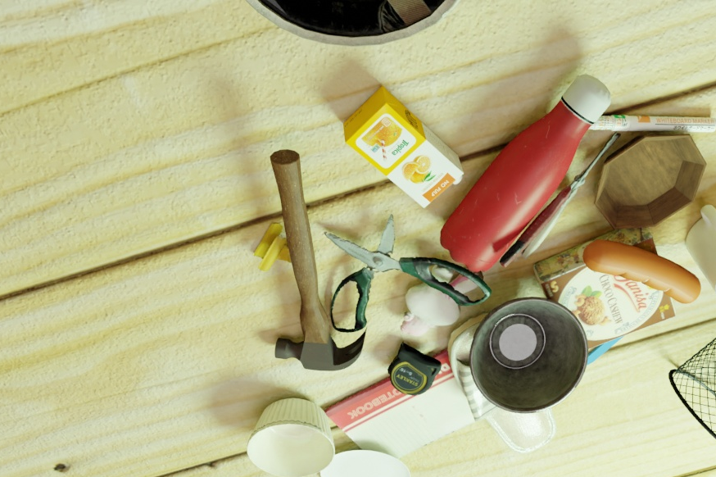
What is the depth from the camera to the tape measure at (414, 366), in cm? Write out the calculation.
Opposite edges: (391, 362), (432, 384)
True size across the view ≈ 6.1 cm
Apparent size = √((432 − 391)² + (384 − 362)²) = 47 px
Focal length ≈ 750 px
Depth = focal length × true size ÷ apparent size = 750 × 6.1 ÷ 47 = 97.3 cm
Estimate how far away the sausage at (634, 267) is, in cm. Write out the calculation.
Opposite edges: (584, 248), (700, 291)
True size across the view ≈ 14.5 cm
Apparent size = √((700 − 584)² + (291 − 248)²) = 124 px
Depth = focal length × true size ÷ apparent size = 750 × 14.5 ÷ 124 = 87.7 cm
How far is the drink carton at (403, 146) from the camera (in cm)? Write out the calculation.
Opposite edges: (359, 107), (447, 188)
True size across the view ≈ 12.5 cm
Apparent size = √((447 − 359)² + (188 − 107)²) = 120 px
Depth = focal length × true size ÷ apparent size = 750 × 12.5 ÷ 120 = 78.1 cm
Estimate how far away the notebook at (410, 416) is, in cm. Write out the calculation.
Opposite edges: (346, 435), (458, 379)
True size across the view ≈ 17.8 cm
Apparent size = √((458 − 346)² + (435 − 379)²) = 125 px
Depth = focal length × true size ÷ apparent size = 750 × 17.8 ÷ 125 = 106.8 cm
